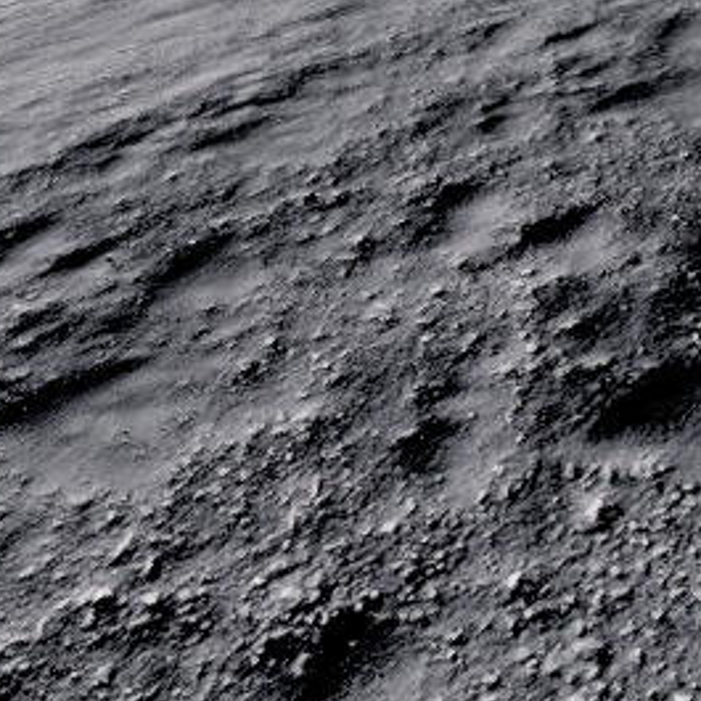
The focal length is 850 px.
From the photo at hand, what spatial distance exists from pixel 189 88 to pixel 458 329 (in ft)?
21.4

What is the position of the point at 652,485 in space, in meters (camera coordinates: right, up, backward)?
(1.55, -0.68, -4.30)

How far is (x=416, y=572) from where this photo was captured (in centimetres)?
422

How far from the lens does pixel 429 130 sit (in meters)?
8.05

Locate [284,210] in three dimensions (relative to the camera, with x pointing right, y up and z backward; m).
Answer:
(-0.57, 1.25, -7.44)

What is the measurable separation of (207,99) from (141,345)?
487cm

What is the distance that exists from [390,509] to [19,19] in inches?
613

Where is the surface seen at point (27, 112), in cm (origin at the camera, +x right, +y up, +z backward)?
(-424, 317, -1125)

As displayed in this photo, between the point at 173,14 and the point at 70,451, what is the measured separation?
10.9 meters

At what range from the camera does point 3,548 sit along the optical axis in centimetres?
499

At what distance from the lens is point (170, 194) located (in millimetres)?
8183

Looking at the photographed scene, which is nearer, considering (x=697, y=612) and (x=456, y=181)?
(x=697, y=612)

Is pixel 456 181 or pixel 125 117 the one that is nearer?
pixel 456 181

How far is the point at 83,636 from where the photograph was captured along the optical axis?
439 centimetres

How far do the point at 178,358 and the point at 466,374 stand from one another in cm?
210

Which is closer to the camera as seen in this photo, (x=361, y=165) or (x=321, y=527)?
(x=321, y=527)

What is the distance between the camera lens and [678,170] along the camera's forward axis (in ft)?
21.5

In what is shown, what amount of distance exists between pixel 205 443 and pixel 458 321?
1.84 meters

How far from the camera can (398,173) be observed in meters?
7.52

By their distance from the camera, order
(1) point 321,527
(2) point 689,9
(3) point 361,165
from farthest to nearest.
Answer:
(2) point 689,9 > (3) point 361,165 > (1) point 321,527

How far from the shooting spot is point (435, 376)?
5301 millimetres

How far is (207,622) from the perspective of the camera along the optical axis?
428 centimetres

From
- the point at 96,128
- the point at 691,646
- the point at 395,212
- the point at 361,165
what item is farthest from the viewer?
the point at 96,128
